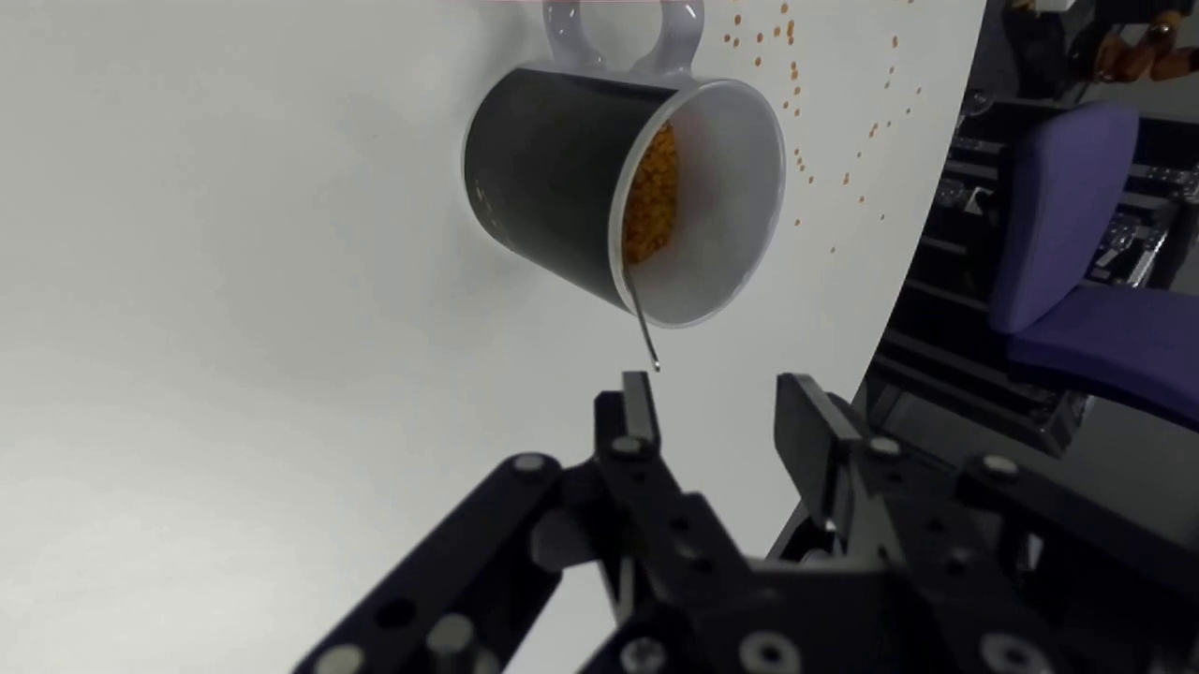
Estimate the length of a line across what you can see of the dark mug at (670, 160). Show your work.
Actual span ≈ 12.2 cm
Edge pixels: (509, 73), (777, 218)
Apparent span = √((777 - 509)² + (218 - 73)²) = 305 px
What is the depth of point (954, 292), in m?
1.830
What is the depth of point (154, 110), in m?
0.197
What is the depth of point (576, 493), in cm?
11.8
